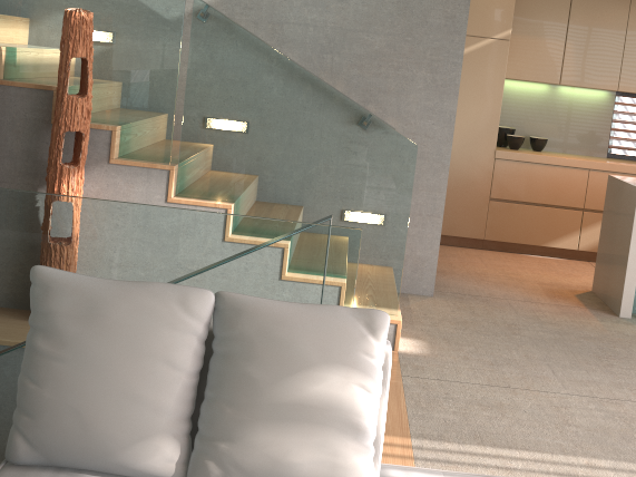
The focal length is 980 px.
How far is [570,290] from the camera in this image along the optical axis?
24.4 feet

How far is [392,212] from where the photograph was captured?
530 centimetres

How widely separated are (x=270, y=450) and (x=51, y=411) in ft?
1.83

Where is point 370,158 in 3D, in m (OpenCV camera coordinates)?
(0.28, -0.43, 5.26)

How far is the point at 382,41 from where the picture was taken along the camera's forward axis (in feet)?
21.1

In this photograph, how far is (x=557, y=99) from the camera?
908 cm

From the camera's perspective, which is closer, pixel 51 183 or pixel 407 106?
pixel 51 183

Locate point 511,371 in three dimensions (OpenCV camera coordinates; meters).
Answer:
(1.02, 0.70, 5.19)

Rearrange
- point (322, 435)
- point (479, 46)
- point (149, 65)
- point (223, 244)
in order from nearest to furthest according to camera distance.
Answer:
point (322, 435)
point (223, 244)
point (149, 65)
point (479, 46)

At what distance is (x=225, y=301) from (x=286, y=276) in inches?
24.0

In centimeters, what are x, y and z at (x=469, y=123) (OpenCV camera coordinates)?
(133, -101, 853)

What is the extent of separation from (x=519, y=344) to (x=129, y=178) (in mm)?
2413

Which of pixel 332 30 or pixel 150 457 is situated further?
pixel 332 30

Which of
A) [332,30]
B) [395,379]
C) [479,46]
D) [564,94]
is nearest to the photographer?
[395,379]

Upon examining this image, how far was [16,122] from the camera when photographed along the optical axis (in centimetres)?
521

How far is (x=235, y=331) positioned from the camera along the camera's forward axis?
8.45 ft

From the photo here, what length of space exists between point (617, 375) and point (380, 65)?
2515 millimetres

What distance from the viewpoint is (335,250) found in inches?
126

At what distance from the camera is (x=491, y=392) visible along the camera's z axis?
4.81m

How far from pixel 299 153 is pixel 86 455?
294 cm

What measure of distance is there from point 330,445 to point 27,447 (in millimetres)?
766

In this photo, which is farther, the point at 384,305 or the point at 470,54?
the point at 470,54

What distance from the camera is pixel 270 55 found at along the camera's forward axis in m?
5.18
